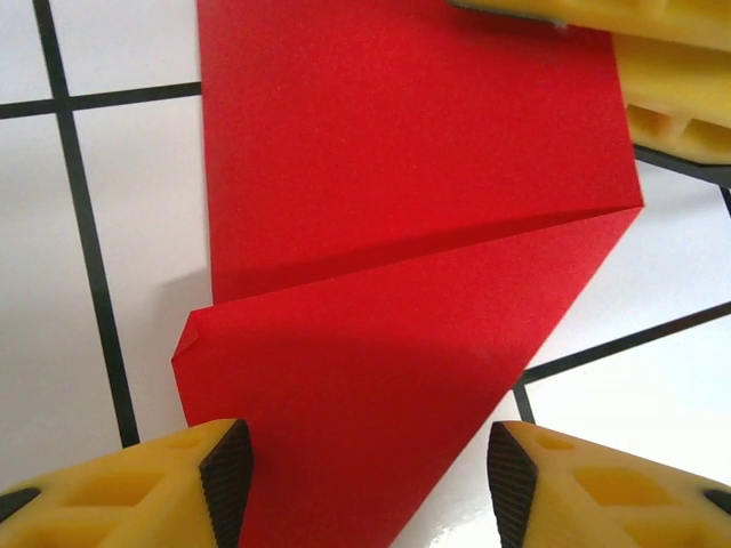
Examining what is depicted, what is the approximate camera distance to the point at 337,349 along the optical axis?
0.335 ft

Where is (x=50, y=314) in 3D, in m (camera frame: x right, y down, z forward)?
(-0.074, 0.009, 0.106)

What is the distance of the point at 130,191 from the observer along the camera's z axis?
0.114m

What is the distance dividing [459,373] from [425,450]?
0.019m

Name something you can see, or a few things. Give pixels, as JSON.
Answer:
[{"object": "paper", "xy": [400, 170]}]

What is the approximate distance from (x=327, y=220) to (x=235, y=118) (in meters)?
0.038

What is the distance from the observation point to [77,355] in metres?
0.105

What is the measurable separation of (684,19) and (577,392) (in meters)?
0.101

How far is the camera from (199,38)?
12.4 cm

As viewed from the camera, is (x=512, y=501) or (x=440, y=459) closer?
(x=512, y=501)

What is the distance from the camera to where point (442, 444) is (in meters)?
0.105

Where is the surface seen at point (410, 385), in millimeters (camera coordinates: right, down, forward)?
(11, 25, 103)

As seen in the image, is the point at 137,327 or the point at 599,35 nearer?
the point at 599,35

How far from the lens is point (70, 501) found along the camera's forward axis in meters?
0.062

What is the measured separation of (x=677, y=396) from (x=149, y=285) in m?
0.158

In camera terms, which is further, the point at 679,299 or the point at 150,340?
the point at 679,299

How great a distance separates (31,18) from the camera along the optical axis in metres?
0.116

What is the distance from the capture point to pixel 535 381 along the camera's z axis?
5.11 inches
